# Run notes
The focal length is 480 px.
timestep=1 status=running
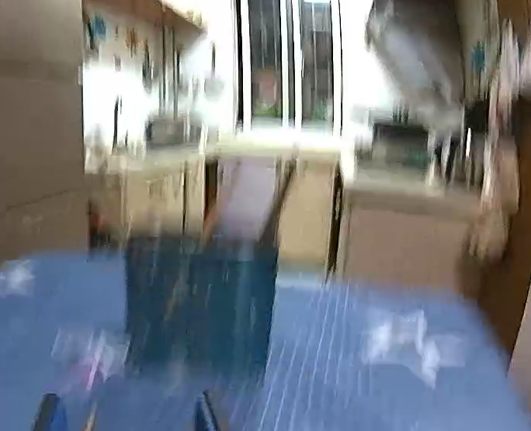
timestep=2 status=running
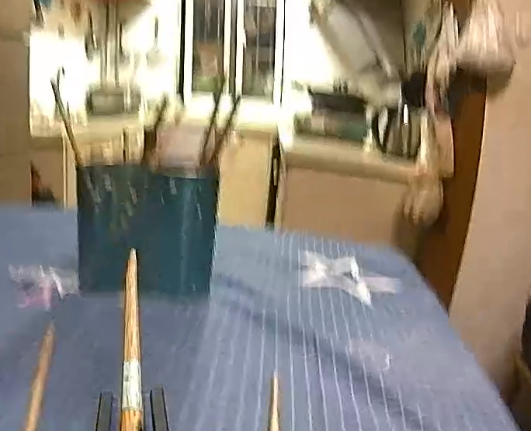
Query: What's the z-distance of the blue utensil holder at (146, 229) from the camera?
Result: 47 cm
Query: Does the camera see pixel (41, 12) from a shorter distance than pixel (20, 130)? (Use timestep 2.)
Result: no
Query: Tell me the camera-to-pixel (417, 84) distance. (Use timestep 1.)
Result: 246 cm
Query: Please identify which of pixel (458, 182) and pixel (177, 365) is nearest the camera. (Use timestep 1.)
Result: pixel (177, 365)
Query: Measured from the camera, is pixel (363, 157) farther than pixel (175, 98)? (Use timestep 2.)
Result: no
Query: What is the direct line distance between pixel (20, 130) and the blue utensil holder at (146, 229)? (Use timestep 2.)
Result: 95 cm
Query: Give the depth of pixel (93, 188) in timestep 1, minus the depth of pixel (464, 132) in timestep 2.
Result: 34 cm
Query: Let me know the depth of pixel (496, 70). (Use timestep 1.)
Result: 129 cm
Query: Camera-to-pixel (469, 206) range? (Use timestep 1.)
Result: 151 cm
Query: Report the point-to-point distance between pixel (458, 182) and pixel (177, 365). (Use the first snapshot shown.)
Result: 146 cm
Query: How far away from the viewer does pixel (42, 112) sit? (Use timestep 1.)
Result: 107 cm
